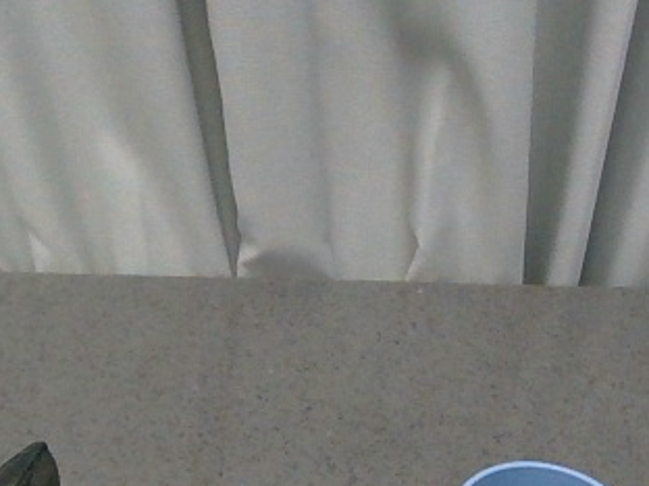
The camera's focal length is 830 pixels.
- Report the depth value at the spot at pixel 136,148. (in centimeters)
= 60.1
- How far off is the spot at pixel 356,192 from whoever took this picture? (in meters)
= 0.631
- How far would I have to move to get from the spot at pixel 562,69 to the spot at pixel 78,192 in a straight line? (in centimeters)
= 36.5
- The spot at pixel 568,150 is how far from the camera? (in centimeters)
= 63.3
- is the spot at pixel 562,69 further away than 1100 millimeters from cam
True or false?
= false
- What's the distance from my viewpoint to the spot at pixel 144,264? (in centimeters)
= 65.7
